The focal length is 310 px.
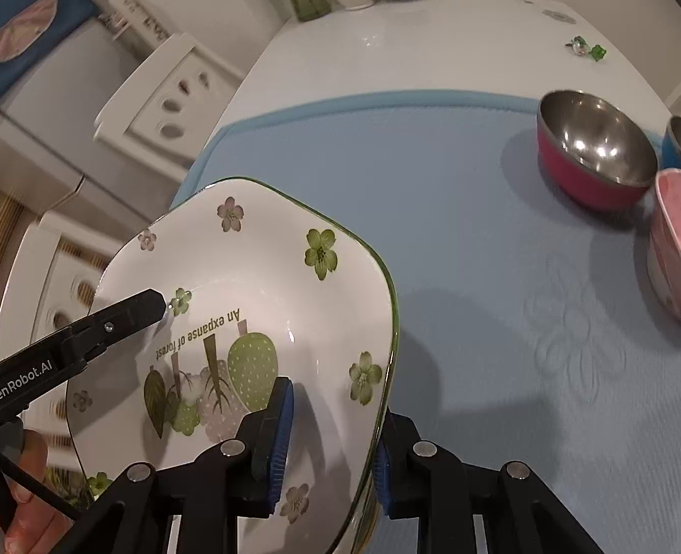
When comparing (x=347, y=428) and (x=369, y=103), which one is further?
(x=369, y=103)

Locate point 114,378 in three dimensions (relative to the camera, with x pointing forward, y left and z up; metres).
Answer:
(0.135, 0.128, -0.054)

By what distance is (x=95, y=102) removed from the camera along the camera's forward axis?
2.003 feet

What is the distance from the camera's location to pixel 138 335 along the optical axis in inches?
5.81

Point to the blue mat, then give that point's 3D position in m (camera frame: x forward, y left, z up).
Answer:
(494,265), at (0.204, -0.110, 0.011)

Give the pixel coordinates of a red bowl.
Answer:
(592, 153)

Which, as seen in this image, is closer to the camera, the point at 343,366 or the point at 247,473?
the point at 247,473

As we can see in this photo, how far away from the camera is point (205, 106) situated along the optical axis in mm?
520

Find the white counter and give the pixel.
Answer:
[419, 41]

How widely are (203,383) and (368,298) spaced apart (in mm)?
89

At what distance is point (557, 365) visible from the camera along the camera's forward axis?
0.162 m

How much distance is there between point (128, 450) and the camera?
119 millimetres

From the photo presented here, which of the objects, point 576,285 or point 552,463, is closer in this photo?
point 552,463

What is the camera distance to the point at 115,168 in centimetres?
74.1

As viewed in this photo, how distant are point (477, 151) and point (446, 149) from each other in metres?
0.029

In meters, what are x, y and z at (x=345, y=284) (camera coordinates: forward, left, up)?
(0.109, -0.002, -0.003)

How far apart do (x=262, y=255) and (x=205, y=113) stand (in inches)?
21.61

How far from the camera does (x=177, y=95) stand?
466mm

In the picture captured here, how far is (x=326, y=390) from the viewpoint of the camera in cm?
10.4

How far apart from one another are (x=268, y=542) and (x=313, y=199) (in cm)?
26.1
